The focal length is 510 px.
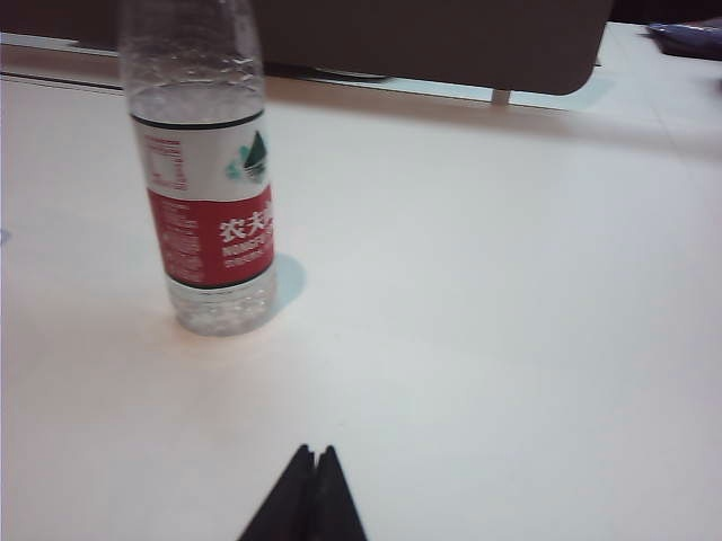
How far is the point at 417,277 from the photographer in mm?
360

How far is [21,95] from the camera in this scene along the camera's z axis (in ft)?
2.07

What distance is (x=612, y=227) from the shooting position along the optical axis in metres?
0.43

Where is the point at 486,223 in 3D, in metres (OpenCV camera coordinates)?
(0.099, -0.038, 0.426)

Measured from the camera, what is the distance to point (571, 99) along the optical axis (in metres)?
0.72

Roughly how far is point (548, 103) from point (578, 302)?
44.4 cm

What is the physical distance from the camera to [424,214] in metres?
0.43

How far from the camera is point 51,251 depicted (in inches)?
14.36

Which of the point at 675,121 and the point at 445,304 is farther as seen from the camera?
the point at 675,121

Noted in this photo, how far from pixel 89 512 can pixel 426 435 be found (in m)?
0.15

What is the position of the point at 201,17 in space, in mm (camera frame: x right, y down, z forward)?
(-69, -105, 215)

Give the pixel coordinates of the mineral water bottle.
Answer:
(209, 203)

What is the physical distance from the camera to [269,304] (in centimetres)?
31.5

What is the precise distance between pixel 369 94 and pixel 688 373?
1.736 feet

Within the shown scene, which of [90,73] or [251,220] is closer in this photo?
[251,220]

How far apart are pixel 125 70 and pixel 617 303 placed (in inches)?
12.56

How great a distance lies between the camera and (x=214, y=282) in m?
0.28

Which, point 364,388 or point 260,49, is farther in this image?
point 260,49
